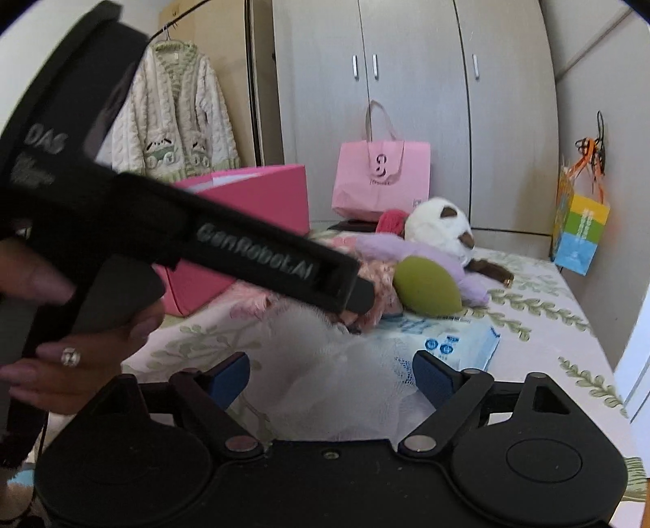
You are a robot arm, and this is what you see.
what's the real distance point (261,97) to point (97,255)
About 1.380 m.
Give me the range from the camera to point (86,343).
The camera is 0.089 m from point (86,343).
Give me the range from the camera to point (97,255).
Depth: 0.074 m.
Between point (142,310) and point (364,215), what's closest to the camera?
Point (142,310) is nearer the lens.
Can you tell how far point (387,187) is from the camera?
I'd say 0.907 m.
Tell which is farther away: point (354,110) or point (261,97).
It's point (261,97).
